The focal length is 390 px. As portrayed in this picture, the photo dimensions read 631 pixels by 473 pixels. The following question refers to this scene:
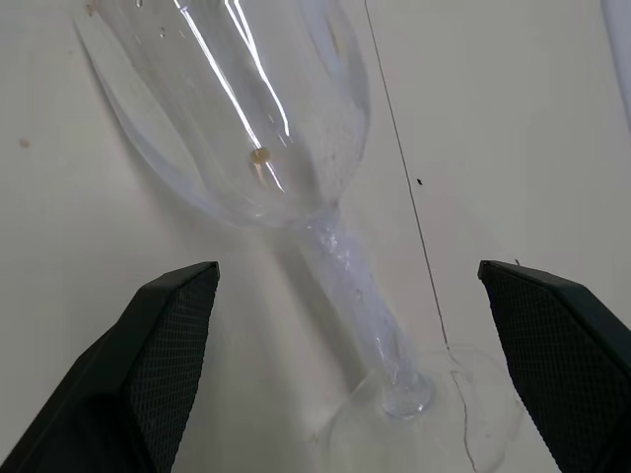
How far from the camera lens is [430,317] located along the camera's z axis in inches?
7.43

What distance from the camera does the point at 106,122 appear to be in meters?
0.125

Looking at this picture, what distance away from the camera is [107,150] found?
12.4 cm

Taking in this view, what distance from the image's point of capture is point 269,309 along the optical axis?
0.472ft

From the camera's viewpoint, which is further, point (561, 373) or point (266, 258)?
point (266, 258)

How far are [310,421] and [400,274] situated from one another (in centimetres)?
7.7

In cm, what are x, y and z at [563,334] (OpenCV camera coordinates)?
(4.6, 1.8, 6.9)

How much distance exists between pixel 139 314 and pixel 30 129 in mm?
86

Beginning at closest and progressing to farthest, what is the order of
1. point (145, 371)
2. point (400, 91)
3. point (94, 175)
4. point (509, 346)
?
point (145, 371)
point (509, 346)
point (94, 175)
point (400, 91)

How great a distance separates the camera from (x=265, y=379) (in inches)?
5.51

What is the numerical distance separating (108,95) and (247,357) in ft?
0.327

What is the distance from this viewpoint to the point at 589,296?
0.072 meters

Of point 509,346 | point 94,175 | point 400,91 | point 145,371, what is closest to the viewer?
point 145,371

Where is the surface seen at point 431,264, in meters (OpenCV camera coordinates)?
(0.063, 0.014, 0.201)

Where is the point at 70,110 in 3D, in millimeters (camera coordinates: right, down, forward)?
(-76, -40, 121)

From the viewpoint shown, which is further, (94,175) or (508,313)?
(94,175)

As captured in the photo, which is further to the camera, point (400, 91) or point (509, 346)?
point (400, 91)

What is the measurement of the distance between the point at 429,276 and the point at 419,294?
0.046ft

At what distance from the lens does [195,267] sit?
0.308 ft

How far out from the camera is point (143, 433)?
6.0 centimetres

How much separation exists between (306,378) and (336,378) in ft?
0.047

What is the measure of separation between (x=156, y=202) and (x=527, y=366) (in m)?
0.115

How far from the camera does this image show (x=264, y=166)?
13.9 cm
